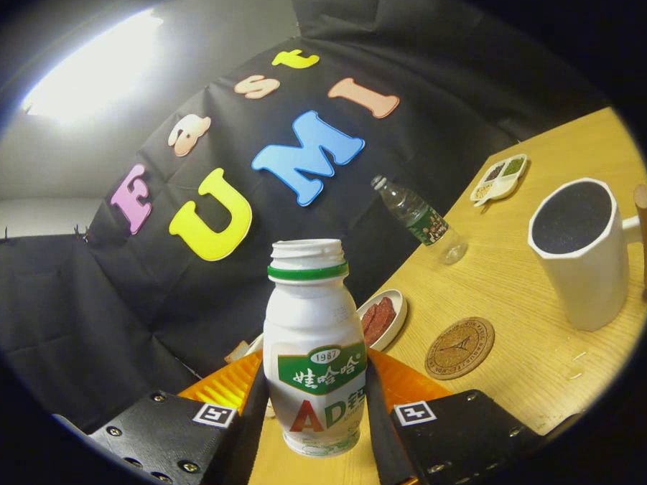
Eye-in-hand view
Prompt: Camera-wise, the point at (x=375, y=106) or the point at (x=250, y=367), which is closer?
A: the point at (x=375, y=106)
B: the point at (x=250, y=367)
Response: B

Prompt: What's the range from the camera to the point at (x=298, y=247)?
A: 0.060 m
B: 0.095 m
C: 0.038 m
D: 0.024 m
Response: B

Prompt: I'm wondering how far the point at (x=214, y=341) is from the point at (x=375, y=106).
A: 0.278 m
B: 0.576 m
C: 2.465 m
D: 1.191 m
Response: D

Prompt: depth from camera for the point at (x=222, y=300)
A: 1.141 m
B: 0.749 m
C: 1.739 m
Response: B

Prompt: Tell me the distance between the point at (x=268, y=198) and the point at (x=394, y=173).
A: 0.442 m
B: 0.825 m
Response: A

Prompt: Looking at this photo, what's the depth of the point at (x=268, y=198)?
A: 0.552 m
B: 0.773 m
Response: B

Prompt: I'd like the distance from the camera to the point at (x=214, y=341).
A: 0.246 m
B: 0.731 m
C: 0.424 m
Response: B

